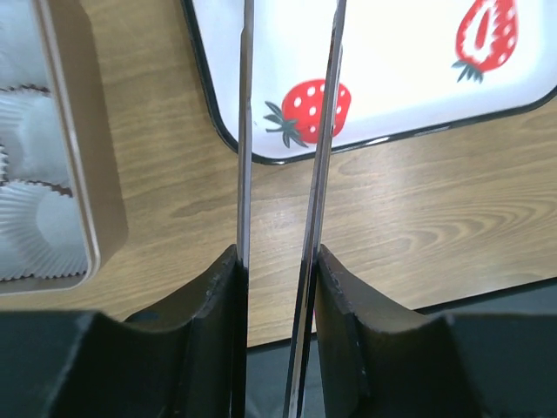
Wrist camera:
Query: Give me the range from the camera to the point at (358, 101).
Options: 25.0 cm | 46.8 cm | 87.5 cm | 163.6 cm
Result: 25.0 cm
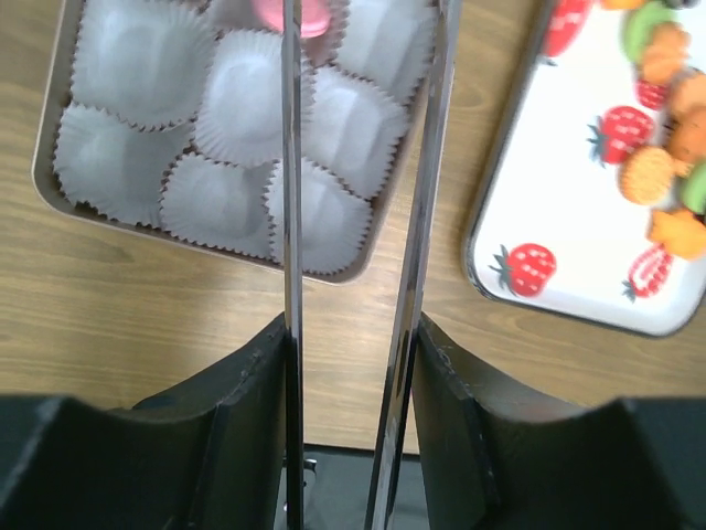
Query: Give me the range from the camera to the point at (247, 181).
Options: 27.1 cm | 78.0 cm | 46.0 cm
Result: 27.1 cm
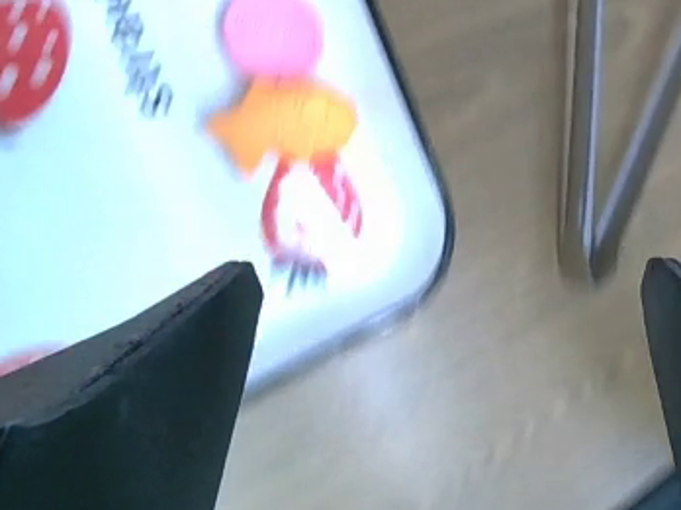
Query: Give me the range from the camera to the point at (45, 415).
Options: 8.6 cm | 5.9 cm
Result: 8.6 cm
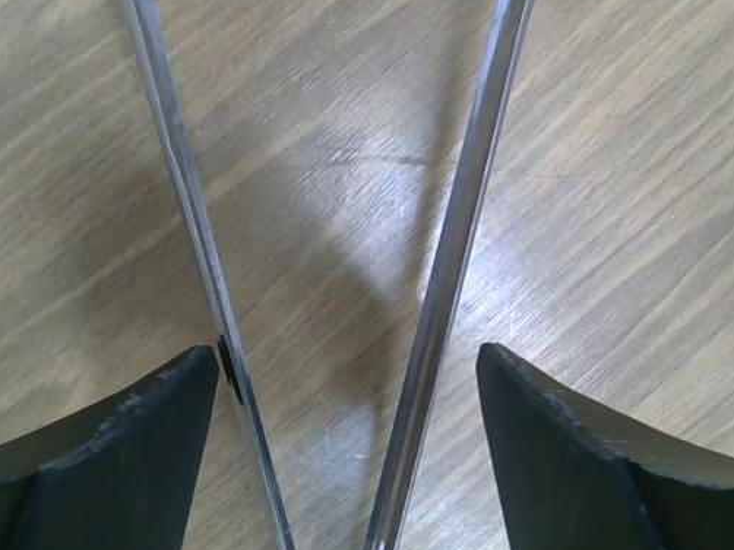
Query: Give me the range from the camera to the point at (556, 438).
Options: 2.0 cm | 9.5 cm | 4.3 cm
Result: 9.5 cm
